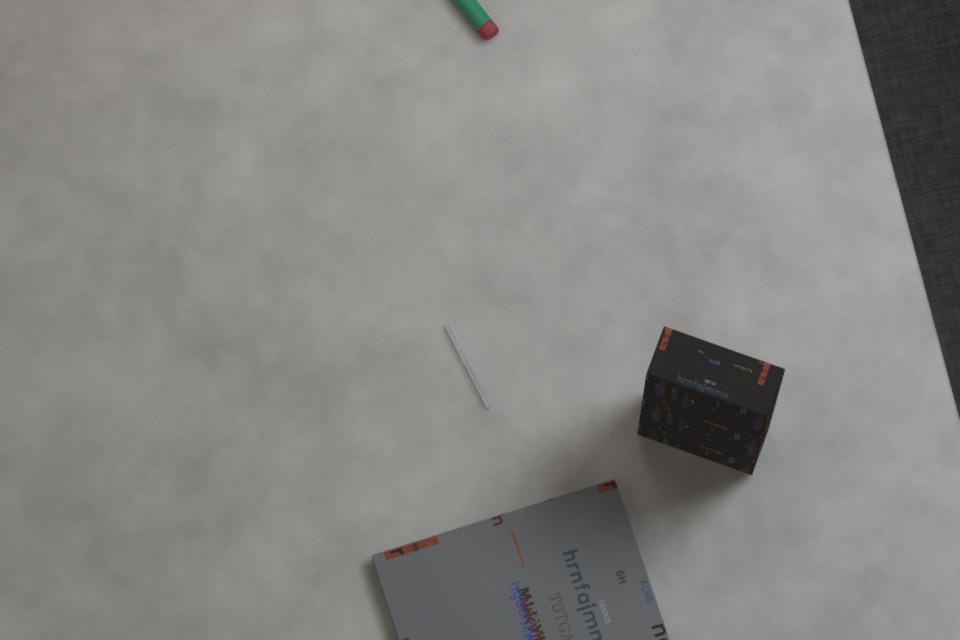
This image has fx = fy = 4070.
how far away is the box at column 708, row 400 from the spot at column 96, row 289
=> ~0.52 m.
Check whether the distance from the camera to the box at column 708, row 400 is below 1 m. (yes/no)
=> No.
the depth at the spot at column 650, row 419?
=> ~3.13 m.
